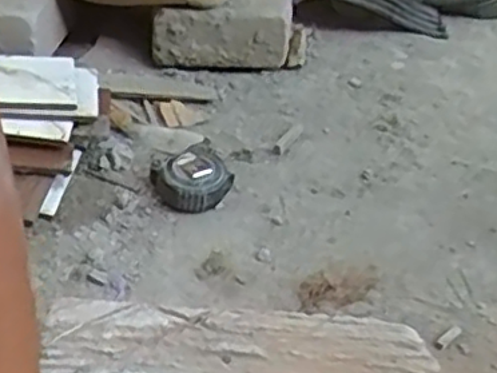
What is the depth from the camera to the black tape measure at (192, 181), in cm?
77.0
